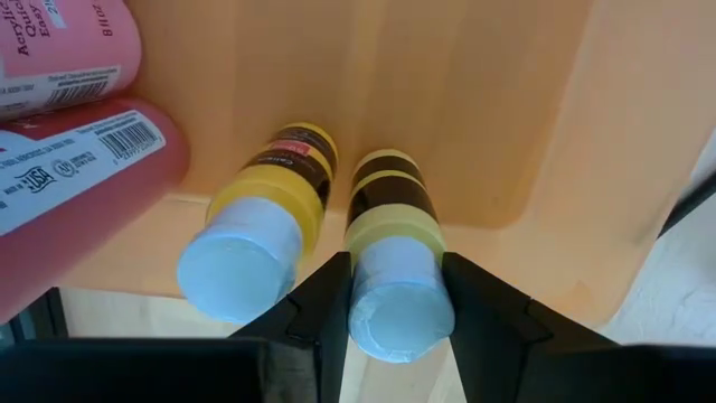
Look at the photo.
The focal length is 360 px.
<question>What's the actual width across the yellow paint bottle located at (242, 256)? Answer in mm. Number only.</question>
<answer>31</answer>
